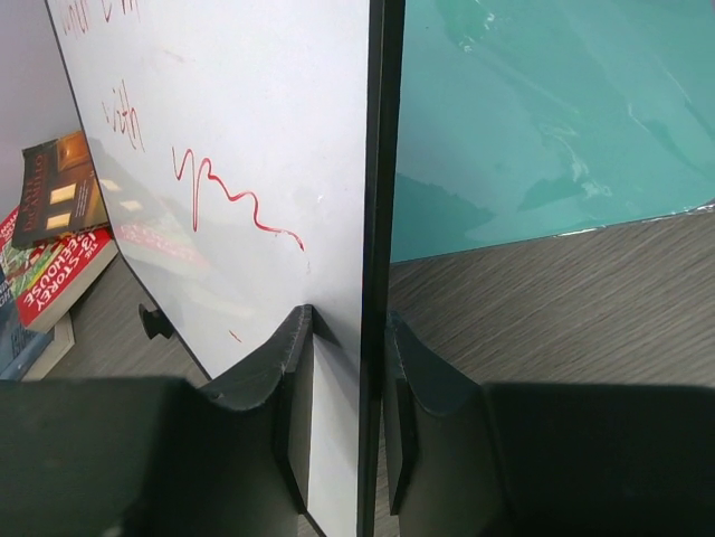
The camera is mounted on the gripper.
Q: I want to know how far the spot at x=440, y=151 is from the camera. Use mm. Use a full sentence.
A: Seen from the camera, the spot at x=440, y=151 lies at a depth of 298 millimeters.
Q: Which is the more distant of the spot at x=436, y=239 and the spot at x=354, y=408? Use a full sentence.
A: Of the spot at x=436, y=239 and the spot at x=354, y=408, the one sitting further away is the spot at x=436, y=239.
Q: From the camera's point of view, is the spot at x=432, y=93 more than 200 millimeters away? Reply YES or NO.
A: YES
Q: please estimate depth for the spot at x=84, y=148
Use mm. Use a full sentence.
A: From the viewpoint of this photo, the spot at x=84, y=148 is 506 millimeters away.
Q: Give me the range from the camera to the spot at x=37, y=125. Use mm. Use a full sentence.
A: The z-distance from the camera to the spot at x=37, y=125 is 524 millimeters.
